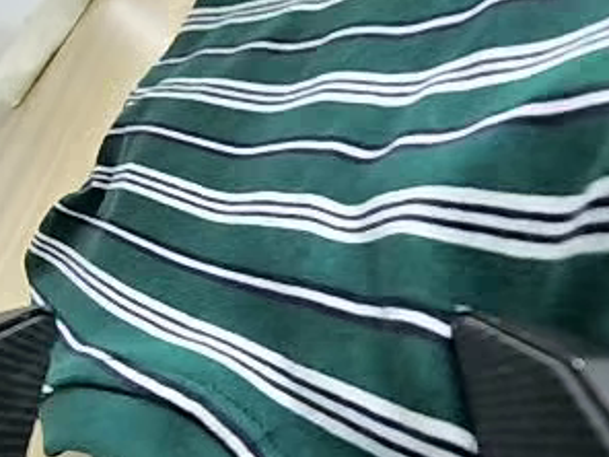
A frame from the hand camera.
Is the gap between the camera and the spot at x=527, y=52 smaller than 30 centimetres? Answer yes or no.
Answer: Yes
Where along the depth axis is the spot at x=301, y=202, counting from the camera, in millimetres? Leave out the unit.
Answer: 157
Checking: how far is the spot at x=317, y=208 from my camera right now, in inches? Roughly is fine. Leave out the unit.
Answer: 6
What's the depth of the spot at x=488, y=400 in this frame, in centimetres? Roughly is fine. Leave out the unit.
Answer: 8
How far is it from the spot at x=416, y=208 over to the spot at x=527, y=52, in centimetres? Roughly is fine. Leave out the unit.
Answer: 4
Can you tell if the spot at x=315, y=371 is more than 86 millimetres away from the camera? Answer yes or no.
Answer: Yes
